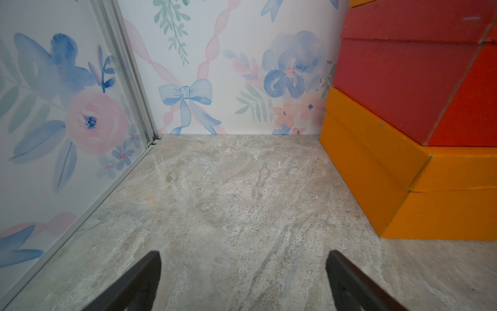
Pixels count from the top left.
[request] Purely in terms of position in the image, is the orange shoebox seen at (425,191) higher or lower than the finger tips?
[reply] The orange shoebox seen at (425,191) is higher in the image.
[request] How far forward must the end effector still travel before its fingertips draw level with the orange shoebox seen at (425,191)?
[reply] 80 millimetres from the fingertips.
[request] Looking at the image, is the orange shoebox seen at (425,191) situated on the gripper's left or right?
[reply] The answer is right.
